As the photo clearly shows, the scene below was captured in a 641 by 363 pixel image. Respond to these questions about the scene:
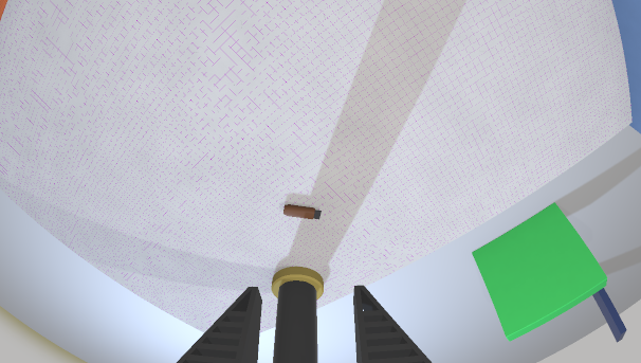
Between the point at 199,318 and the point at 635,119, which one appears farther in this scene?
the point at 199,318

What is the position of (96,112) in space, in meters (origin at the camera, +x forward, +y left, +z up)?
(0.336, 0.292, 0.094)

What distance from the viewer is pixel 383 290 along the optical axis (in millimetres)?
1767

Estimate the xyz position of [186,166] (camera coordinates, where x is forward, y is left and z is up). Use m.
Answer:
(0.389, 0.175, 0.021)

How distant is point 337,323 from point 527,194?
1833 millimetres

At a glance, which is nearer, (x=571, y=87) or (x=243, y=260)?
(x=571, y=87)

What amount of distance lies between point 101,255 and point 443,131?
0.62m

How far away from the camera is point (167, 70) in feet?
1.03

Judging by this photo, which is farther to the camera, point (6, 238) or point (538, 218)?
point (6, 238)

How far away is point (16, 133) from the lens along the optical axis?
33.8cm

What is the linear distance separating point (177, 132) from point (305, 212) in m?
0.20

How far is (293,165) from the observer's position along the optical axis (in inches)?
15.44

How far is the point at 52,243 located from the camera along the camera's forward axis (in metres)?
1.55

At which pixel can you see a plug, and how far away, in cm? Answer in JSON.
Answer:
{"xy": [301, 212], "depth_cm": 42.3}

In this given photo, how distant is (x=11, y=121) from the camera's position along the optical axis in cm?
32.4

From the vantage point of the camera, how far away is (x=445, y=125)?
36.0 cm

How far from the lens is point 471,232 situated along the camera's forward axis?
1.50m

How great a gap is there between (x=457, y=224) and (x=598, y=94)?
0.30 m
